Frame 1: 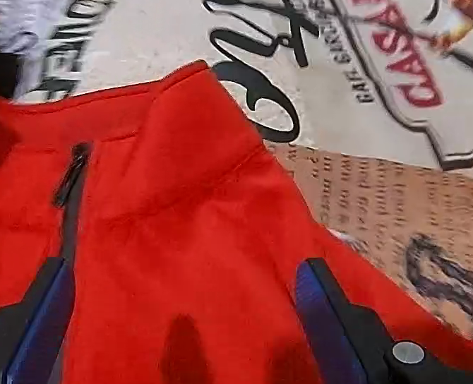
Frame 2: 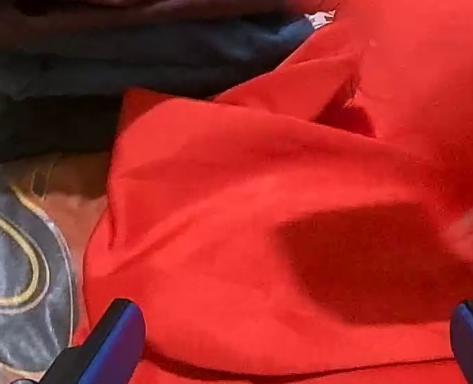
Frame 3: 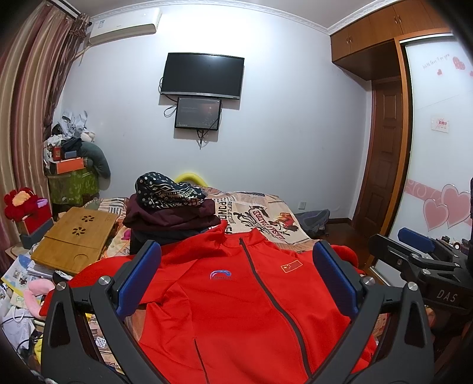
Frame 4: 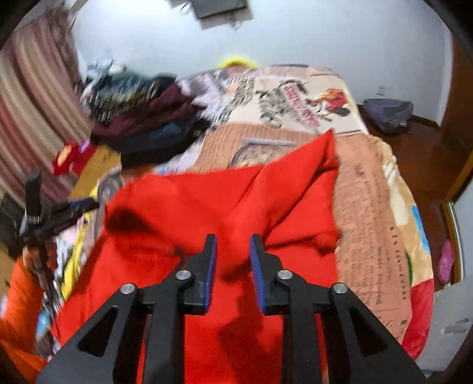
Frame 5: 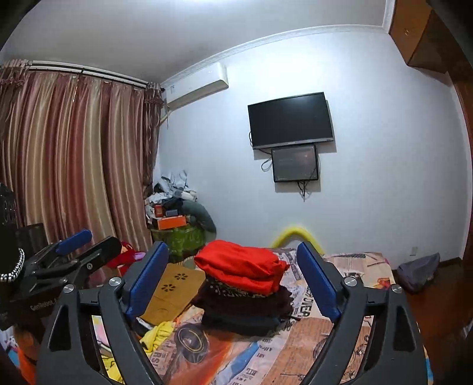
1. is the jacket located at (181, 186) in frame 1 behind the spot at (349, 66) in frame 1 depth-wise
no
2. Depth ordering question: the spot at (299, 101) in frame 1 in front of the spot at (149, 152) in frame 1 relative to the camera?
no
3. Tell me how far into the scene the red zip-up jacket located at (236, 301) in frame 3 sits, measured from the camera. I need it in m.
0.346 m
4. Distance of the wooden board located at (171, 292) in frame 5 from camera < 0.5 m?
no
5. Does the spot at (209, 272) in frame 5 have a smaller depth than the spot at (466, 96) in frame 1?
no
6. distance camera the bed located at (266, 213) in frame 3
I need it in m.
0.962 m
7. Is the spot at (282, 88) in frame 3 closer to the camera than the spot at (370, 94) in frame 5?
no
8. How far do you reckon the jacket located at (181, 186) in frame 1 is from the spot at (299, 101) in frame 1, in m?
0.094 m
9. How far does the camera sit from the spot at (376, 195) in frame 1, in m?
0.241 m
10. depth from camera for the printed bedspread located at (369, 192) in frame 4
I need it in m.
0.206 m
